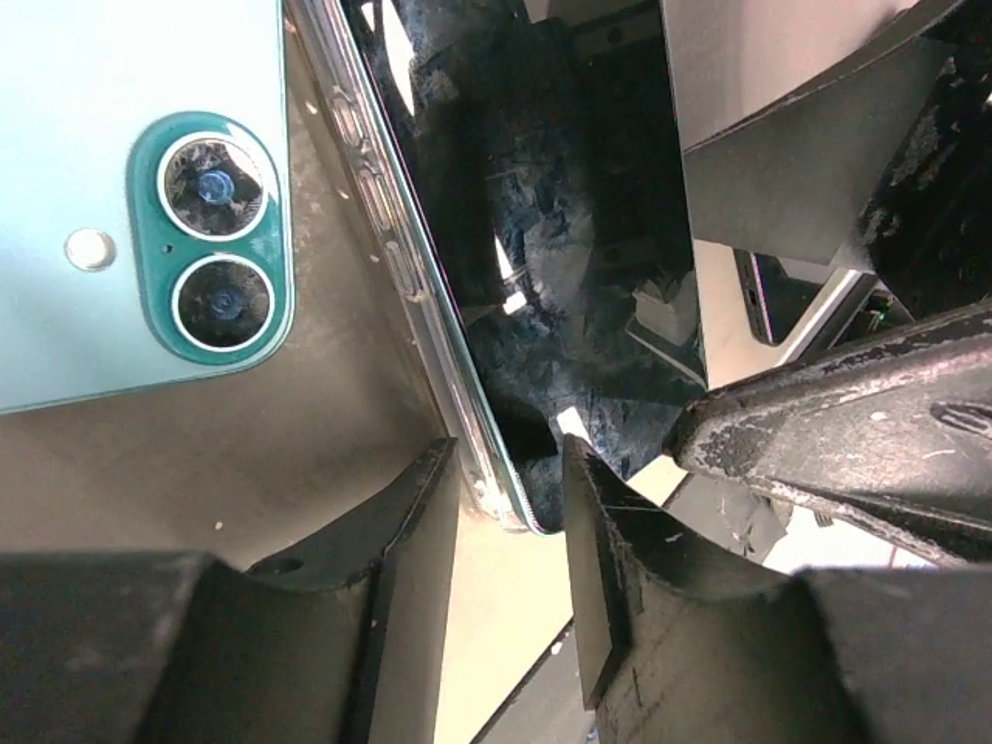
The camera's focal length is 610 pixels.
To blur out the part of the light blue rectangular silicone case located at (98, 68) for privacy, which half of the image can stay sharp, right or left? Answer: right
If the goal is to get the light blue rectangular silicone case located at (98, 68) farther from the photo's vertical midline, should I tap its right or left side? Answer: right
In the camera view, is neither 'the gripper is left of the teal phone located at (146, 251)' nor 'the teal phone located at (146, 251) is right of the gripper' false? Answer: no
